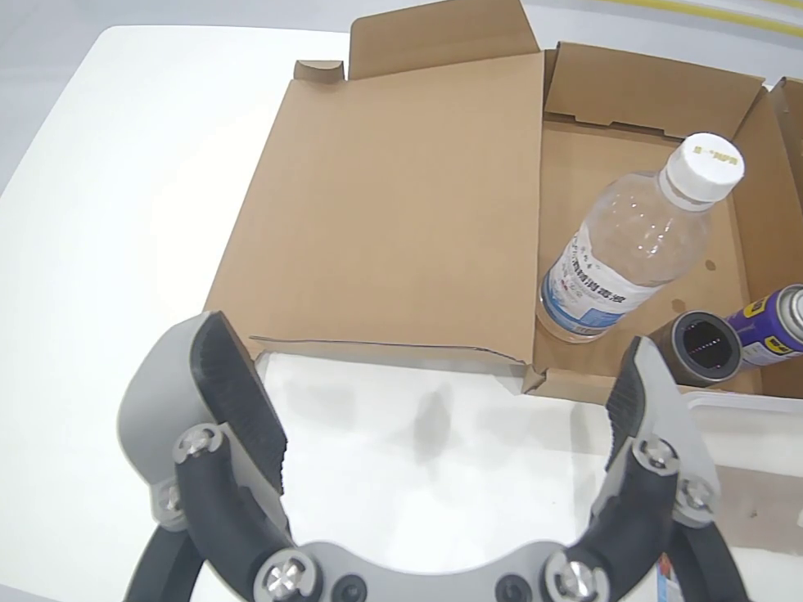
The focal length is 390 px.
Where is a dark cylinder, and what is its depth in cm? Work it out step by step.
Position in the image: (698, 346)
Endpoints: (681, 315), (720, 382)
Apparent size = sqrt((720 - 681)**2 + (382 - 315)**2) = 78 px
Real size ~ 4.9 cm
Distance from the camera = focal length * real size / apparent size = 390 * 4.9 / 78 = 24.5 cm
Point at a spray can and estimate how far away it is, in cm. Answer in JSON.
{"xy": [793, 322], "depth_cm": 23.4}
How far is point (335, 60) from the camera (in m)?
0.448
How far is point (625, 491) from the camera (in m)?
0.078
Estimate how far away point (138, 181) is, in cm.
38.2
